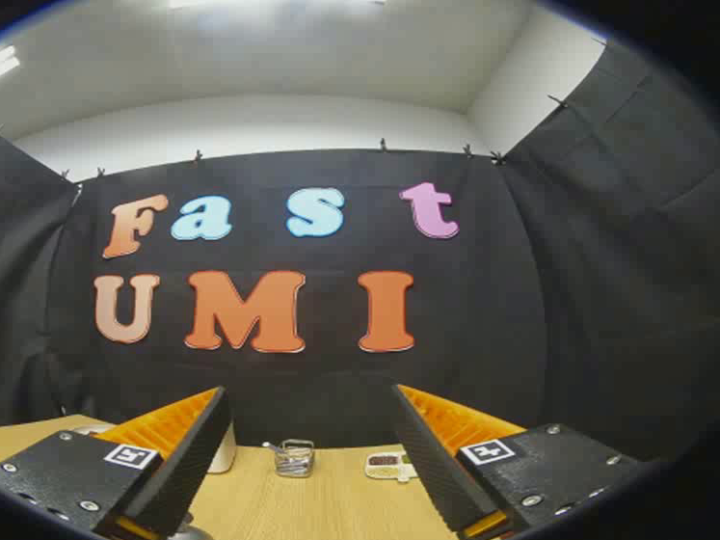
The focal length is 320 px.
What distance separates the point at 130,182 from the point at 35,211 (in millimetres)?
443

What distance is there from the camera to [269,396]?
2.774 ft

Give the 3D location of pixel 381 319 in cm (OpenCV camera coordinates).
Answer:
(6.8, 17.3, 96.2)

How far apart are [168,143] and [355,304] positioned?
1.247 meters

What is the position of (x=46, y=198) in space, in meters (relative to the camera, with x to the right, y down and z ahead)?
(-1.194, -0.357, 0.741)

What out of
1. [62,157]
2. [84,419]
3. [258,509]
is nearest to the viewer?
[258,509]

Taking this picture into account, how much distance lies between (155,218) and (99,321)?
1.597 ft

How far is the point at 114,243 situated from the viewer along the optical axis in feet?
2.985

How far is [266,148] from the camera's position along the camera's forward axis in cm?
130.8

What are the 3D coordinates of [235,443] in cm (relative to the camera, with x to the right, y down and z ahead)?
(-35.4, 61.1, 77.3)

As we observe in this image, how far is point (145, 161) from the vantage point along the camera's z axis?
1.148 m

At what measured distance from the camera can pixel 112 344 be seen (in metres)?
0.806

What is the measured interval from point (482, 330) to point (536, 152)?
33.58 inches

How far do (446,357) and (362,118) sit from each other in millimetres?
1376

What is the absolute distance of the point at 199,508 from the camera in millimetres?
379

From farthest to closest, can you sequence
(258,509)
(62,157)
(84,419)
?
(62,157) → (84,419) → (258,509)

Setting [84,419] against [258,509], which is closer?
[258,509]

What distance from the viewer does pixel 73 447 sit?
0.171 ft

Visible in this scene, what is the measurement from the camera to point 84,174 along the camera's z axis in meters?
1.055

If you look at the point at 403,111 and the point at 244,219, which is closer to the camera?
the point at 244,219

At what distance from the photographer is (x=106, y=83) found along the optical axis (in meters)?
1.007

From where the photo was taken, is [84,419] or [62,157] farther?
[62,157]

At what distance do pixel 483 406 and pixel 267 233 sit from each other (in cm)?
98.5
